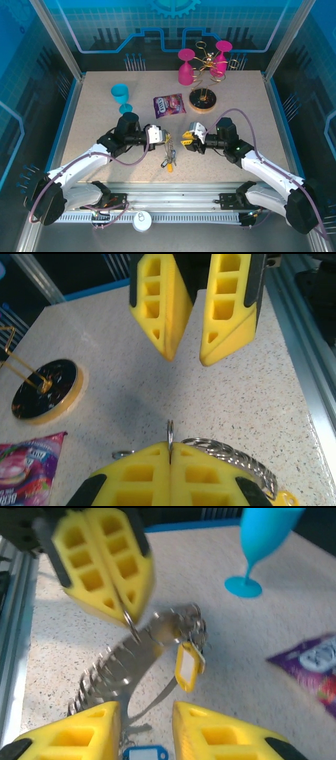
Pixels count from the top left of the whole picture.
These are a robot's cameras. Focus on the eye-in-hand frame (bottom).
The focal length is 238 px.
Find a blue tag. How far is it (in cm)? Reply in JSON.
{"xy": [142, 757], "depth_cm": 25.3}
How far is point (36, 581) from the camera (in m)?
0.48
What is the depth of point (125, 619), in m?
0.12
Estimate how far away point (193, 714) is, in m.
0.08
